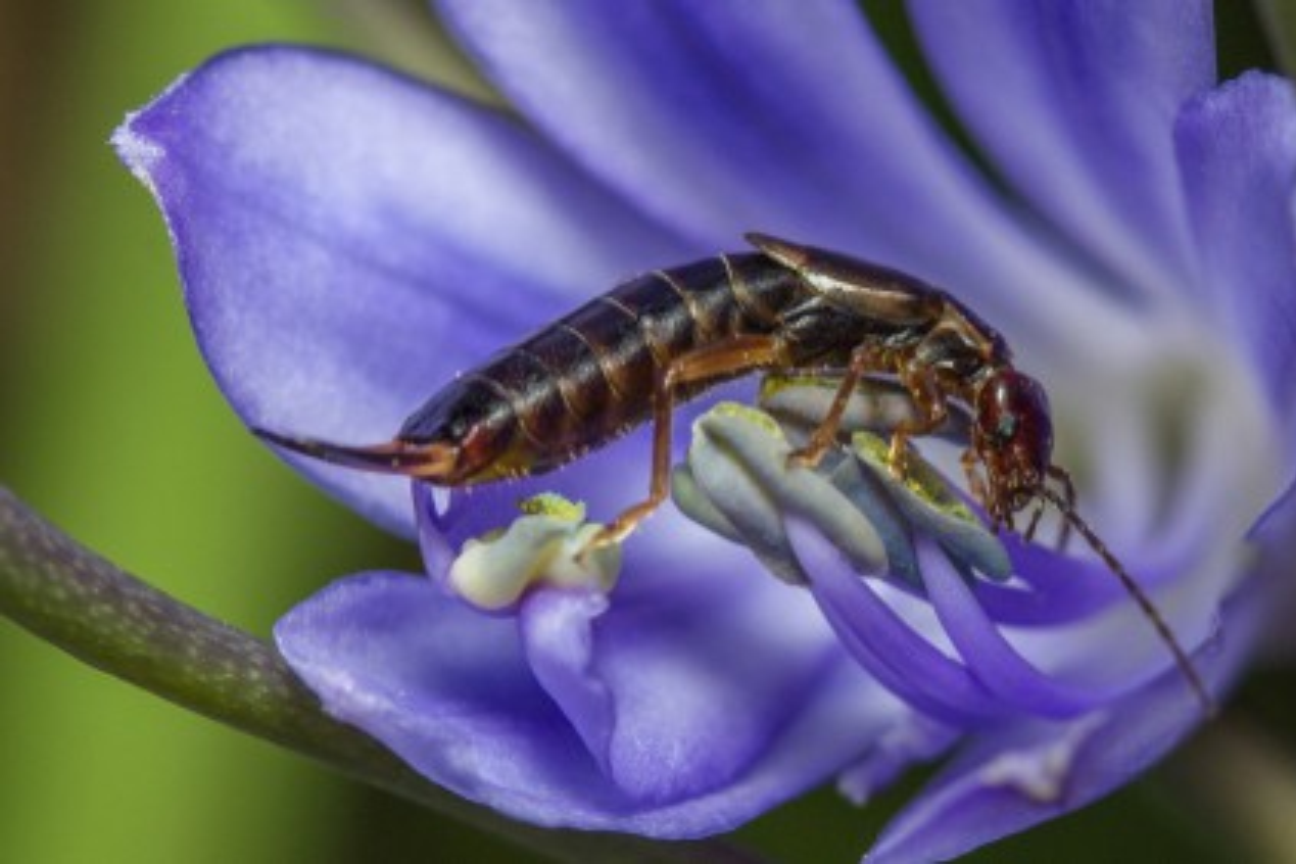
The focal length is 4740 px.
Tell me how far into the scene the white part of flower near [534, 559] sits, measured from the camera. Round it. approximately 8 cm
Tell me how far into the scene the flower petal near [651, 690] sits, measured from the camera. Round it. approximately 8 cm
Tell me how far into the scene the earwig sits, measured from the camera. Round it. approximately 8 cm
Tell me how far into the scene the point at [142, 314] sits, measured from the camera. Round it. approximately 10 cm
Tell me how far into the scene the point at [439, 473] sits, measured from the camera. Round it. approximately 8 cm
